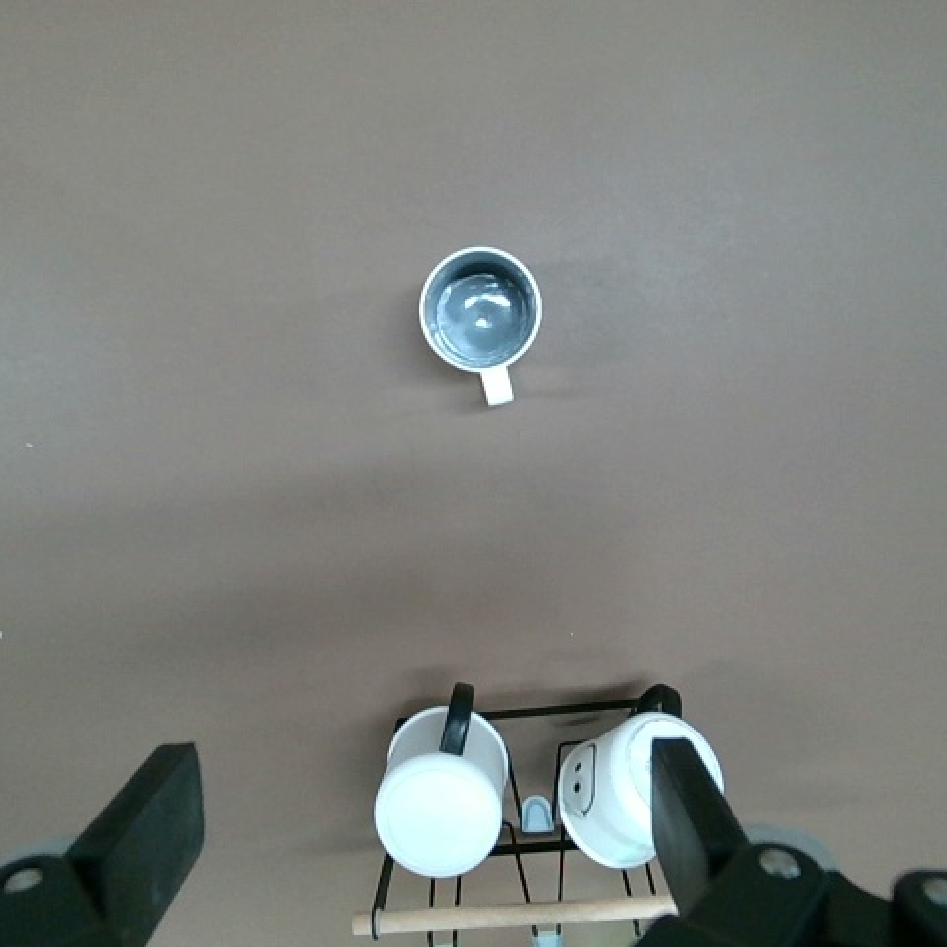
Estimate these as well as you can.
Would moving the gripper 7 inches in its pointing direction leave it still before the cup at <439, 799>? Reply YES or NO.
YES.

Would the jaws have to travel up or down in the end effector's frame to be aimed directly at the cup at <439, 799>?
Down.

